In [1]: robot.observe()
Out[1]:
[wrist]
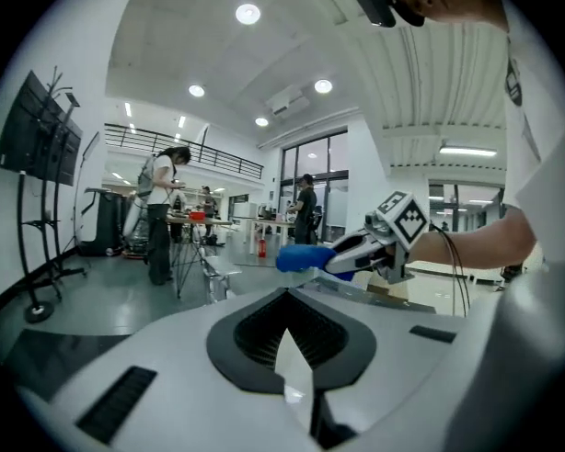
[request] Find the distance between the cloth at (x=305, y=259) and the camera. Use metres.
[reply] 0.23 meters
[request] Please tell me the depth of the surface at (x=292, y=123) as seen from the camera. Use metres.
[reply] 5.16 meters
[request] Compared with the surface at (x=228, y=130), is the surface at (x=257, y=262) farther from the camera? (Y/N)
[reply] N
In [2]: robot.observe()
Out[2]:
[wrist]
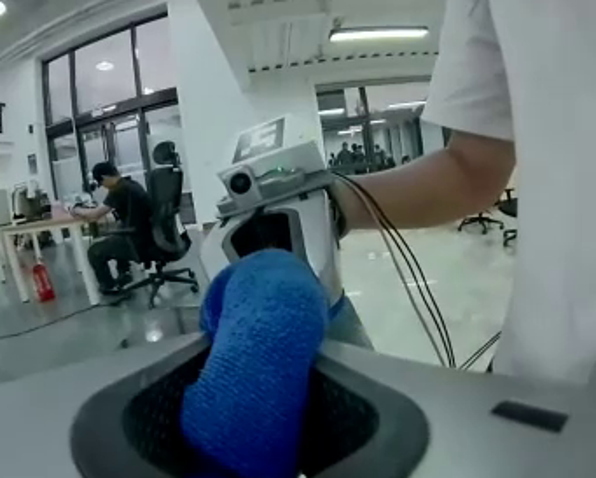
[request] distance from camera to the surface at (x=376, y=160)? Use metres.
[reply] 4.78 meters
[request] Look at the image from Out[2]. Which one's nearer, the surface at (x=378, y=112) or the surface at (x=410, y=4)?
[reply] The surface at (x=410, y=4)
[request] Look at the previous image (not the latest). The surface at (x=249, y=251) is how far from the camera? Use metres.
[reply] 2.90 meters
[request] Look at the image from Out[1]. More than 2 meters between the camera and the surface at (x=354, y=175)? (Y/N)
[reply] Y
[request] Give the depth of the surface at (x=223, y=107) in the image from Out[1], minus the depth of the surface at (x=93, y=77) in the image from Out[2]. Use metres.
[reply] 0.76 meters
